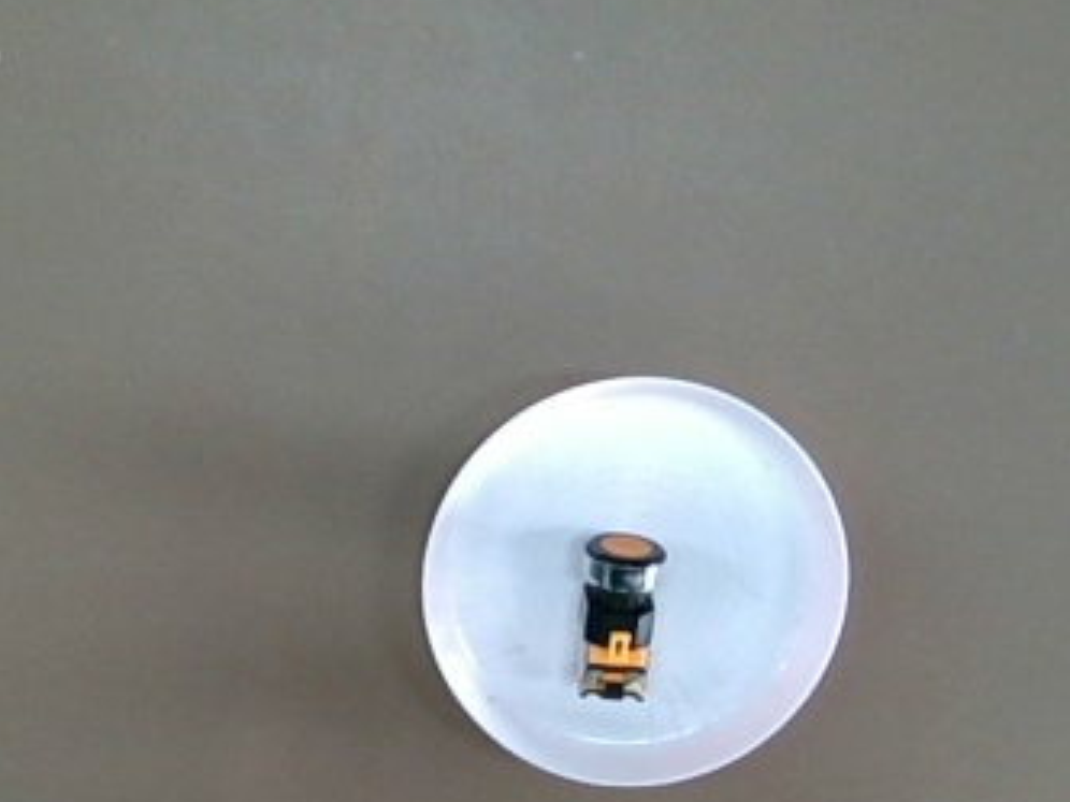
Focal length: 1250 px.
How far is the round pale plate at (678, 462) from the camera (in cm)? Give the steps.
Real size ≈ 18.4 cm
Edges: (423, 581), (846, 581)
Apparent size = 846 − 423 = 423 px
Depth = focal length × real size ÷ apparent size = 1250 × 18.4 ÷ 423 = 54.4 cm
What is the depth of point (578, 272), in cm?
53.1
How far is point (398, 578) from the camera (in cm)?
56.6
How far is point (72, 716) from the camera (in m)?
0.59
